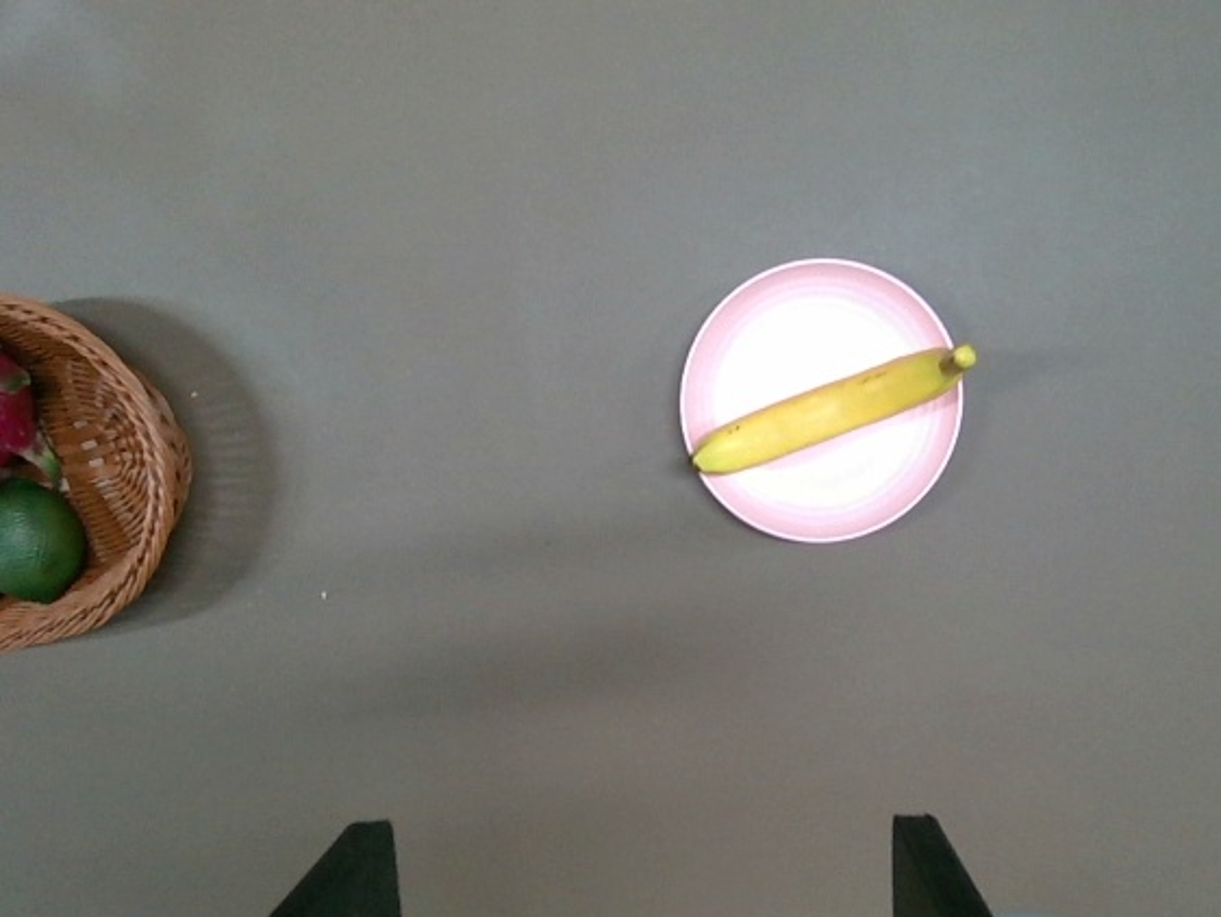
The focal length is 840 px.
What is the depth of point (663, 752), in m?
0.67
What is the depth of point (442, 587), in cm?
65.2
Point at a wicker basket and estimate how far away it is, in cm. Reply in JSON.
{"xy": [118, 440], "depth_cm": 61.8}
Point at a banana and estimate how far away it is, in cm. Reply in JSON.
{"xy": [872, 396], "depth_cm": 58.0}
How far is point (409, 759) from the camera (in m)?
0.68
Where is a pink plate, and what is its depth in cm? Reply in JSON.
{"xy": [809, 324], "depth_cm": 59.9}
